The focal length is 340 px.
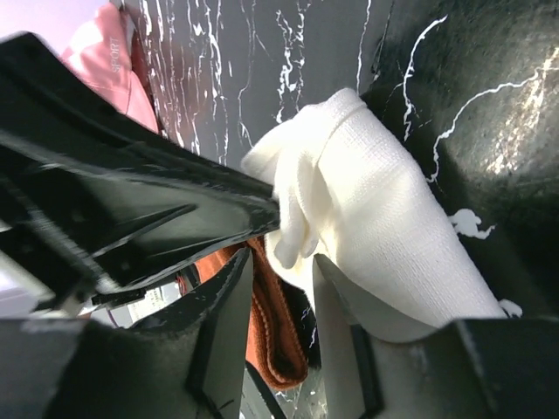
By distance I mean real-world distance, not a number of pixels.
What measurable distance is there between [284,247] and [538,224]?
0.283ft

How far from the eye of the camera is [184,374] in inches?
2.11

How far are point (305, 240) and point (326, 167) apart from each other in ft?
0.112

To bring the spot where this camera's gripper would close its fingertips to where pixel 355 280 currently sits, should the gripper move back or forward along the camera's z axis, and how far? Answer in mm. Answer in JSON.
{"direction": "back", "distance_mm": 22}

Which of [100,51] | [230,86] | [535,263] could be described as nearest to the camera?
[535,263]

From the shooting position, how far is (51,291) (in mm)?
136

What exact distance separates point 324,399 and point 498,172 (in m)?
0.082

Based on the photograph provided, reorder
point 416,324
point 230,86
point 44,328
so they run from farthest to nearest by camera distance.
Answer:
point 230,86 → point 416,324 → point 44,328

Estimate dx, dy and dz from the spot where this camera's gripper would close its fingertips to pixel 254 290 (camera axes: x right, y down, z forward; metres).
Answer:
(-0.018, 0.034, 0.088)

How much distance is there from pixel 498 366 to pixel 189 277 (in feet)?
1.758

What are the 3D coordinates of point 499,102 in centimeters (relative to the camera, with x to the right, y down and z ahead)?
(6.0, -3.1, 9.5)

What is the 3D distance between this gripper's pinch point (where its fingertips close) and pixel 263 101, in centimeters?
10.5

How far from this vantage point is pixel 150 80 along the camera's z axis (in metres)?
0.444

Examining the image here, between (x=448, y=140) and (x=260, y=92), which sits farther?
(x=260, y=92)

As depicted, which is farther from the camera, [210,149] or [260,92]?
[210,149]

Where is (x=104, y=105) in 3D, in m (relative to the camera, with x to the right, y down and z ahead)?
(-0.073, -0.044, 0.138)

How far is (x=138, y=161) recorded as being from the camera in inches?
5.07

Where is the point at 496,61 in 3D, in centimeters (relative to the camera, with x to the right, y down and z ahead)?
(5.8, -4.2, 9.2)

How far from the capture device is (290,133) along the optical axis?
13.5 cm

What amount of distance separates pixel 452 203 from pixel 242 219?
0.259 ft

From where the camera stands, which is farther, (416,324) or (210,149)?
(210,149)

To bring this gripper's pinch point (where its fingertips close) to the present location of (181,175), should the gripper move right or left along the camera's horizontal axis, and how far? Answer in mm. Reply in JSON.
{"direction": "left", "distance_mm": 37}

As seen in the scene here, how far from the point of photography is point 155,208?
14.0cm

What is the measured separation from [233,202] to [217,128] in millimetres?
165

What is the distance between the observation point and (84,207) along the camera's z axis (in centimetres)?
13.9

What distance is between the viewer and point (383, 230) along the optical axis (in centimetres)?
11.8

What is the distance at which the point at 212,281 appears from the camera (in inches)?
4.11
